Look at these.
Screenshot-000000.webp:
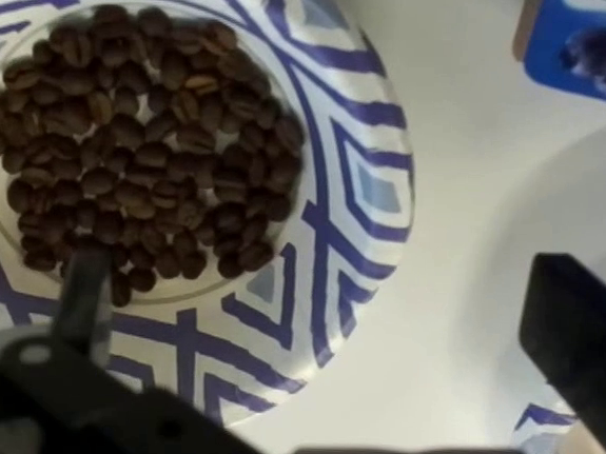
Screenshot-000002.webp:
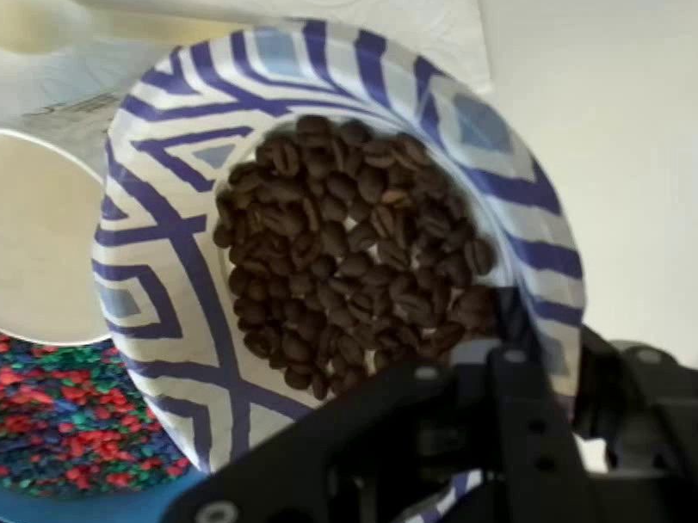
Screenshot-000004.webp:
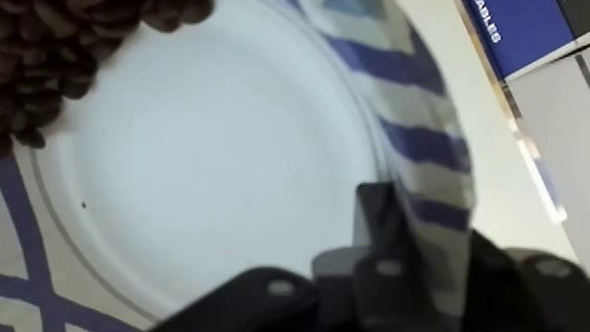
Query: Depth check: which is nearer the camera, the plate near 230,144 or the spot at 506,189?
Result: The plate near 230,144.
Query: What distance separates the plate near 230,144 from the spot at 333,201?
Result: 31mm.
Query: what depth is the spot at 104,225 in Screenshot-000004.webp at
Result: 217mm.
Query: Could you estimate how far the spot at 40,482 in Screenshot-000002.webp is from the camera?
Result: 403mm.
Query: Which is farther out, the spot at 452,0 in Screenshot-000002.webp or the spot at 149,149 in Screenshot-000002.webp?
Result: The spot at 452,0 in Screenshot-000002.webp.
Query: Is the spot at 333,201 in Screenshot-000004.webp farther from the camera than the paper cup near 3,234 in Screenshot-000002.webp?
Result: No.
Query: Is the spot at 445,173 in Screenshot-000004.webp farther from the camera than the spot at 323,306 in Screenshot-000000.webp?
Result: No.
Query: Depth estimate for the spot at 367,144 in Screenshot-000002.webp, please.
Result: 169mm.
